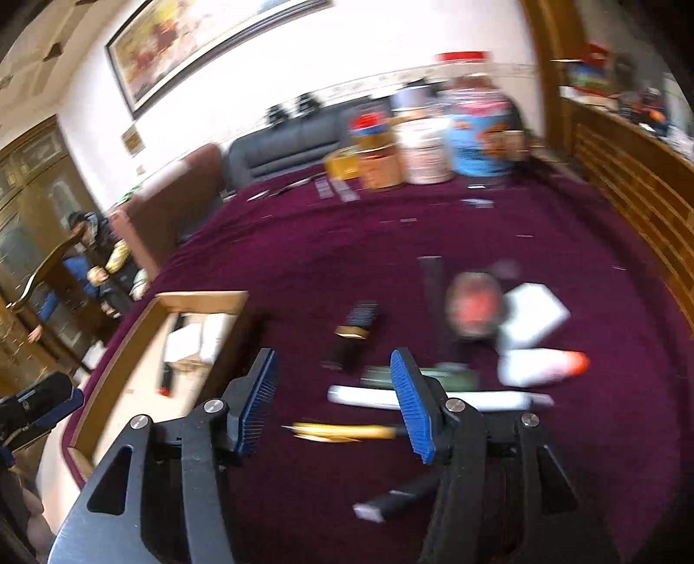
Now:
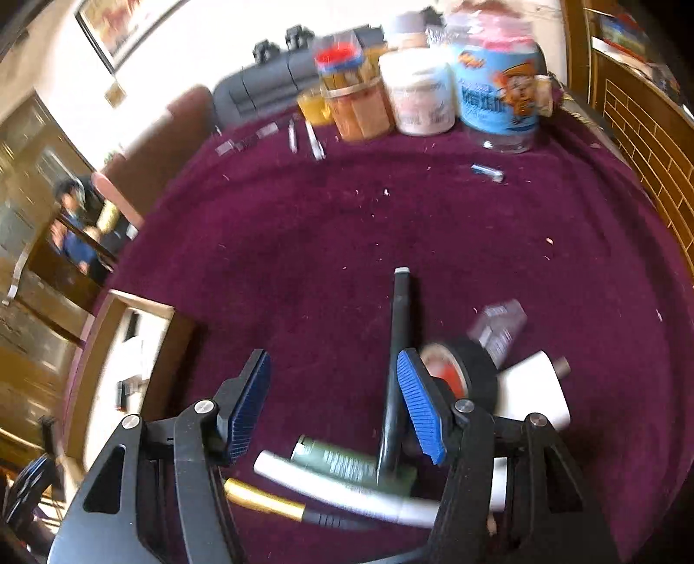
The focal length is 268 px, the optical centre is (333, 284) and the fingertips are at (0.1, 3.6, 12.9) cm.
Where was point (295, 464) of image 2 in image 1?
[366, 388]
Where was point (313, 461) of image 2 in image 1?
[383, 382]
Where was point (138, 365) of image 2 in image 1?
[196, 345]
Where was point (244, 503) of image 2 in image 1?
[317, 436]
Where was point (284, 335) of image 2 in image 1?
[341, 317]
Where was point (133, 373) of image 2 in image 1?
[188, 354]
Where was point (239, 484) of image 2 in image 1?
[309, 422]
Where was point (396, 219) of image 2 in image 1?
[417, 235]
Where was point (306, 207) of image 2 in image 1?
[346, 233]
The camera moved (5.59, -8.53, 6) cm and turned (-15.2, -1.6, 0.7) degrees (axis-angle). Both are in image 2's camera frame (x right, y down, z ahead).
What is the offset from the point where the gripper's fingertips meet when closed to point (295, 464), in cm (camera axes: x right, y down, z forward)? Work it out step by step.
Match in image 1: (366, 388)
Lens distortion: too large to triangulate
Depth by eye ≈ 14.4 cm
Right of the camera ≈ -2.5 cm
Down from the camera ≈ 11.7 cm
Offset = (right, down, depth) - fingertips = (-2.5, 11.7, 14.4) - (0.1, 3.6, 12.9) = (-2.6, 8.1, 1.5) cm
Between the fingers? no
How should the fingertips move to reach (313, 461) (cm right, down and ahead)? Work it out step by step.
Match in image 1: (383, 382)
Lens distortion: too large to triangulate
Depth by eye ≈ 14.1 cm
Right of the camera ≈ -1.2 cm
Down from the camera ≈ 11.1 cm
Offset = (right, down, depth) - fingertips = (-1.2, 11.1, 14.1) - (0.1, 3.6, 12.9) = (-1.3, 7.5, 1.2) cm
Between the fingers? no
